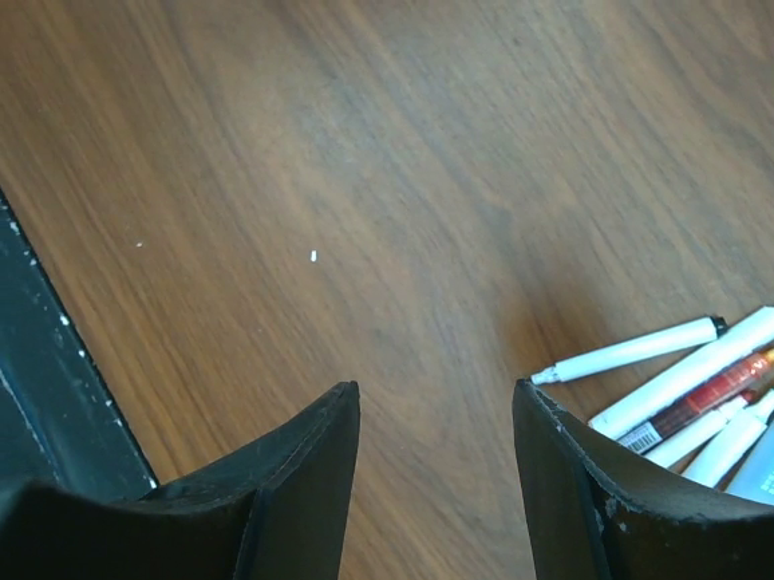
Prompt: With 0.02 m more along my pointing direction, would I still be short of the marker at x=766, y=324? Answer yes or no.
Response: Yes

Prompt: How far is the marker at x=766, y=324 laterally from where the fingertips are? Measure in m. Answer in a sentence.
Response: My estimate is 0.133 m right.

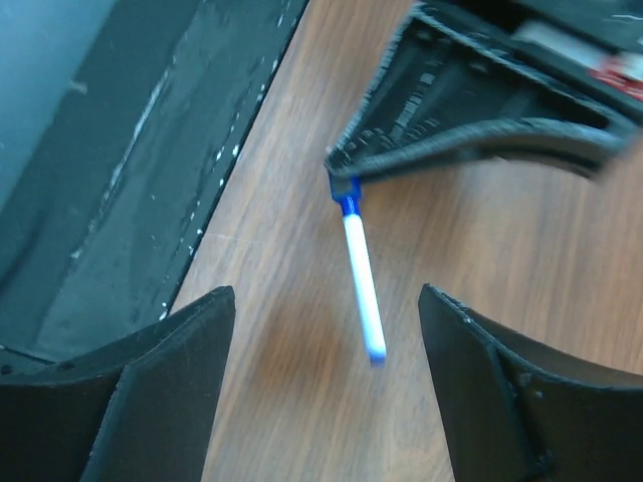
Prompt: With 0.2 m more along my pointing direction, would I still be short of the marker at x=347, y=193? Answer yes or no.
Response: No

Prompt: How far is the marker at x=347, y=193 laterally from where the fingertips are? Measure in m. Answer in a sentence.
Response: My estimate is 0.010 m right.

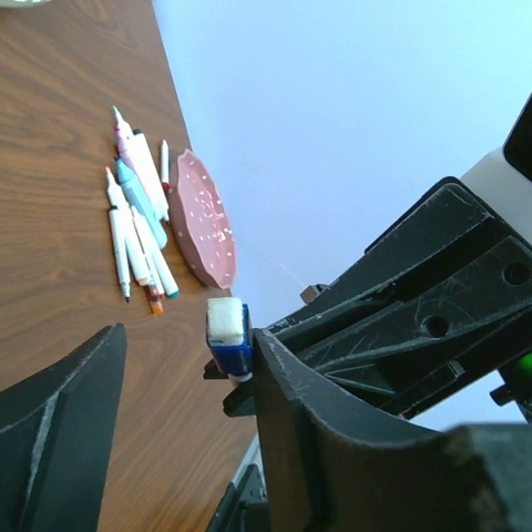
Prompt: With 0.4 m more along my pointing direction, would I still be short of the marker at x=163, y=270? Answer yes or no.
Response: No

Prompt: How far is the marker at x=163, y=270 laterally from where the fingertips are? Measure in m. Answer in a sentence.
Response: My estimate is 0.038 m left.

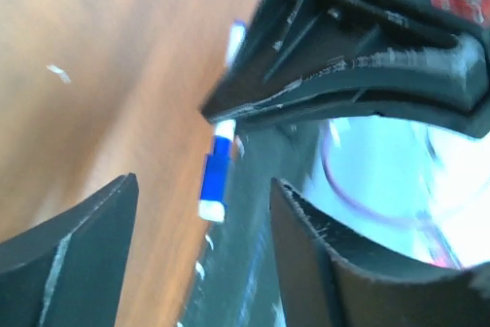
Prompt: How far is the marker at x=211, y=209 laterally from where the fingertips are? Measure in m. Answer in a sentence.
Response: My estimate is 0.003 m right.

